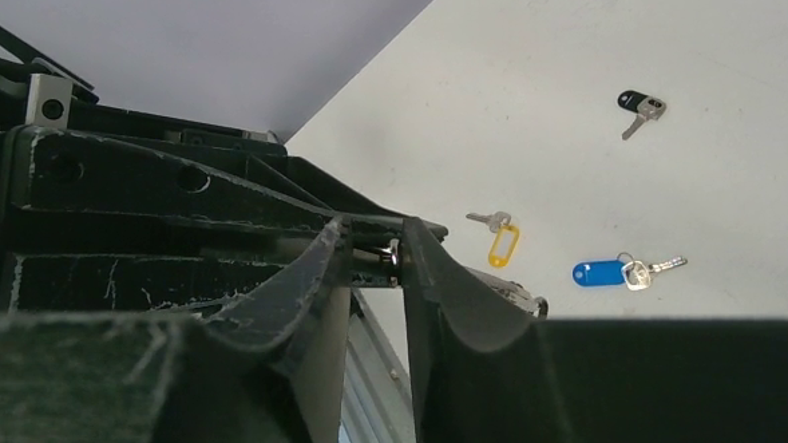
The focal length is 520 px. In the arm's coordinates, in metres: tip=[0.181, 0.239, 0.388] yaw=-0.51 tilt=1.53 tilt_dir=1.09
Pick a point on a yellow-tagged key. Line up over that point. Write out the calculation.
Yellow-tagged key: pixel (506, 240)
Spot straight below the gripper: (641, 428)
Gap right in the image ≈ -0.083 m
Gap up in the image ≈ 0.188 m
Image right, in the arm's axes = (cos(yaw), sin(yaw)) = (cos(-0.51), sin(-0.51)) = (0.873, -0.488)
Image up, in the arm's axes = (-sin(yaw), cos(yaw)) = (0.488, 0.873)
Move = gap right * image right + gap up * image up = -0.083 * (0.873, -0.488) + 0.188 * (0.488, 0.873) = (0.019, 0.205) m
Target = tip + move = (0.181, 0.239) + (0.019, 0.205) = (0.200, 0.444) m
Distance to move = sqrt(0.019^2 + 0.205^2) = 0.206 m
Lined up before moving (within 0.02 m)? 0.206 >= 0.02, so no
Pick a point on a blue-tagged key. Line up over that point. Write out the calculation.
Blue-tagged key: pixel (589, 273)
Spot straight below the gripper: (641, 428)
Gap right in the image ≈ -0.009 m
Gap up in the image ≈ 0.130 m
Image right, in the arm's axes = (cos(yaw), sin(yaw)) = (cos(-0.51), sin(-0.51)) = (0.873, -0.488)
Image up, in the arm's axes = (-sin(yaw), cos(yaw)) = (0.488, 0.873)
Move = gap right * image right + gap up * image up = -0.009 * (0.873, -0.488) + 0.130 * (0.488, 0.873) = (0.056, 0.118) m
Target = tip + move = (0.181, 0.239) + (0.056, 0.118) = (0.237, 0.357) m
Distance to move = sqrt(0.056^2 + 0.118^2) = 0.131 m
Lined up before moving (within 0.02 m)? 0.131 >= 0.02, so no
